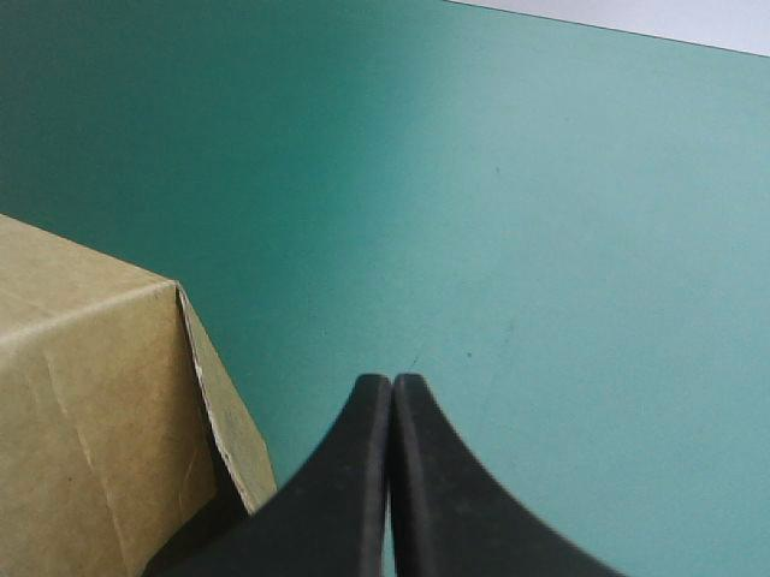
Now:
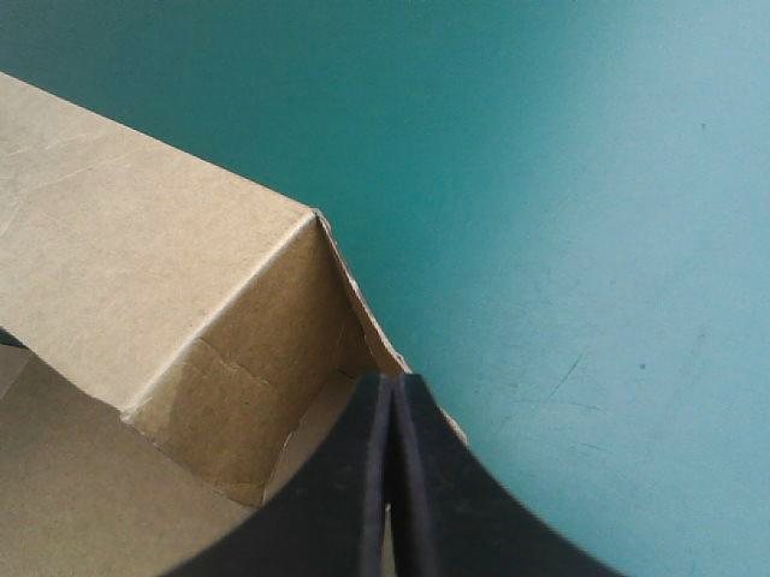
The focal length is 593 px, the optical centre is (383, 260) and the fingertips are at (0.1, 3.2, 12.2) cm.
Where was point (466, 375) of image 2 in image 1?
[322, 380]
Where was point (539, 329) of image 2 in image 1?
[384, 333]
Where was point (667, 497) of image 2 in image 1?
[499, 459]
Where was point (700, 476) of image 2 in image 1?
[522, 439]
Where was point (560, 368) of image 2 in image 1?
[403, 364]
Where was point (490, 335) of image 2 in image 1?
[341, 343]
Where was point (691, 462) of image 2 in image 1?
[514, 428]
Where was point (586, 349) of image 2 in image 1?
[424, 346]
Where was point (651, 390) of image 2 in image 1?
[478, 373]
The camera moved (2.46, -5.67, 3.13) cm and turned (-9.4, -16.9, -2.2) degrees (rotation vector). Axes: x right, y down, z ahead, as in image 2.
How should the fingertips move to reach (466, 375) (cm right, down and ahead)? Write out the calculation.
Same point in image 1: (322, 380)
Lens distortion: small
With the camera's turn undone = (322, 380) rotated by (9.4, 16.9, 2.2) degrees = (496, 282)
Disparity in y = 282 - 375 = -93 px
Pixels from centre = 282 - 260 = 22 px
Depth = (focal length * move down - pixels from centre * move ahead) / disparity = (593 * (-5.67) - 22 * 3.13) / (-93) = (-3362.31 - 68.86) / (-93) = -3431.17 / (-93) = 36.9 cm
Right of the camera = (x - centre x) * depth / focal length = (466 - 383) * 36.9 / 593 = 5.2 cm
Down from the camera = (y - centre y) * depth / focal length = (375 - 260) * 36.9 / 593 = 7.2 cm
From the fingertips = (right, down, depth) - fingertips = (5.2, 7.2, 36.9) - (0.1, 3.2, 12.2) = (5.1, 4.0, 24.7) cm
Would closing now pinch that exact spot? no
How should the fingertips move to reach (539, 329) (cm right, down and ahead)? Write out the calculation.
Same point in image 1: (384, 333)
Lens distortion: small
With the camera's turn undone = (384, 333) rotated by (9.4, 16.9, 2.2) degrees = (563, 239)
Disparity in y = 239 - 329 = -90 px
Pixels from centre = 239 - 260 = -21 px
Depth = (focal length * move down - pixels from centre * move ahead) / disparity = (593 * (-5.67) - (-21) * 3.13) / (-90) = (-3362.31 - (-65.73)) / (-90) = -3296.58 / (-90) = 36.6 cm
Right of the camera = (x - centre x) * depth / focal length = (539 - 383) * 36.6 / 593 = 9.6 cm
Down from the camera = (y - centre y) * depth / focal length = (329 - 260) * 36.6 / 593 = 4.3 cm
From the fingertips = (right, down, depth) - fingertips = (9.6, 4.3, 36.6) - (0.1, 3.2, 12.2) = (9.5, 1.1, 24.4) cm
Would closing now pinch that exact spot? no
